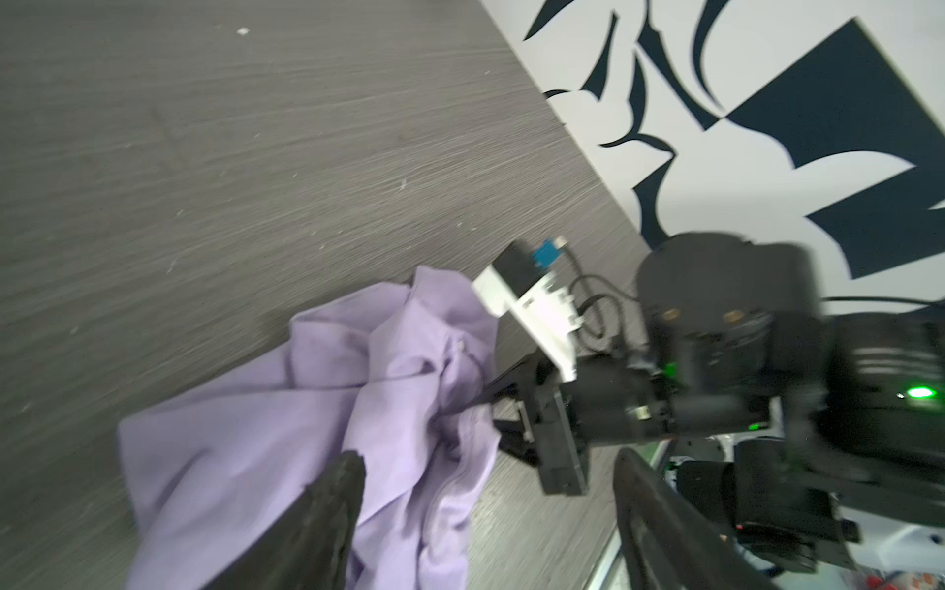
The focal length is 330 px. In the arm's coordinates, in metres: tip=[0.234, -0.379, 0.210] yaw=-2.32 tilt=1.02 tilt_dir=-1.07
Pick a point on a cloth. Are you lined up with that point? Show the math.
Cloth: at (375, 375)
Where the gripper would land if it went straight down: (360, 471)
Gap right in the picture: about -0.004 m
Gap up in the picture: about 0.059 m
Picture right, in the arm's axes = (cos(yaw), sin(yaw)) = (cos(-2.32), sin(-2.32)) = (-0.681, -0.732)
Picture up, in the arm's axes = (-sin(yaw), cos(yaw)) = (0.732, -0.681)
Move = gap right * picture right + gap up * picture up = -0.004 * (-0.681, -0.732) + 0.059 * (0.732, -0.681) = (0.046, -0.037) m
New position = tip + move = (0.234, -0.379) + (0.046, -0.037) = (0.280, -0.416) m
Distance to move = sqrt(0.046^2 + (-0.037)^2) = 0.059 m
Lined up (within 0.02 m)? 0.059 >= 0.02, so no
